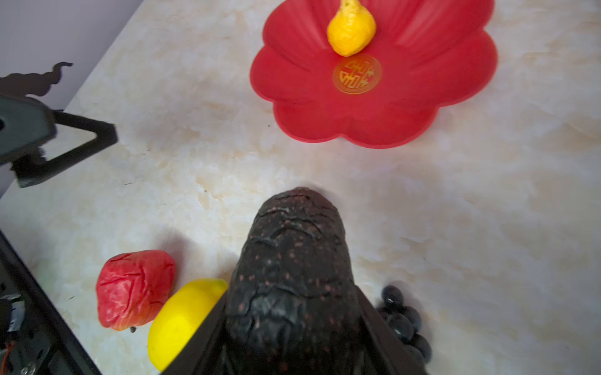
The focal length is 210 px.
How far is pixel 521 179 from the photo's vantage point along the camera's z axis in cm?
19.7

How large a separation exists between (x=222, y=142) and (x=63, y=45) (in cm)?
48.3

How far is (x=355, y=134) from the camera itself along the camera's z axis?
0.705ft

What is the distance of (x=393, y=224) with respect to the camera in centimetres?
21.4

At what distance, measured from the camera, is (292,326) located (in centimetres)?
6.1

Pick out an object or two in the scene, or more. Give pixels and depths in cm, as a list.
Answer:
- dark avocado (292,259): 6.9 cm

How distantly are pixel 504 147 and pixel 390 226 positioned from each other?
133mm

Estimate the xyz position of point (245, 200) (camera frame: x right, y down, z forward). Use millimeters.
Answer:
(-59, 24, 267)

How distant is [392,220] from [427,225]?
3.2 cm

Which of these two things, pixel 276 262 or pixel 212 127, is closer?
pixel 276 262

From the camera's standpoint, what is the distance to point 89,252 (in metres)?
0.31

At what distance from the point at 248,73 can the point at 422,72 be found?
0.24 m

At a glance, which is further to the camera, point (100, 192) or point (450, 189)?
point (100, 192)

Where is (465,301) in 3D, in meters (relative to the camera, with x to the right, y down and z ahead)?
(0.150, 0.098, 0.182)

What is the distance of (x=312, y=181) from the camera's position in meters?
0.25

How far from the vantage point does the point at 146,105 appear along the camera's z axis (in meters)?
0.37

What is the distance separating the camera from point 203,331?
0.07 meters

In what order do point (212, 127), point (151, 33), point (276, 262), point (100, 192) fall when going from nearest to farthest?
point (276, 262), point (212, 127), point (100, 192), point (151, 33)
